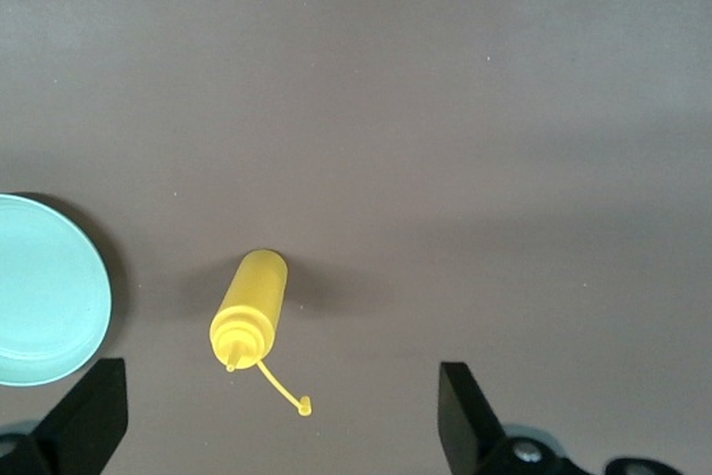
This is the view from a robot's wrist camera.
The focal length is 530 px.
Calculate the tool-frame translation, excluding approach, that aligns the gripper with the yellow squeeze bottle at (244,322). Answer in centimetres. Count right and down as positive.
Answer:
(-4, 7)
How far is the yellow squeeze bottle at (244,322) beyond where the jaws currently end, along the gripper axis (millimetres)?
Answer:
211
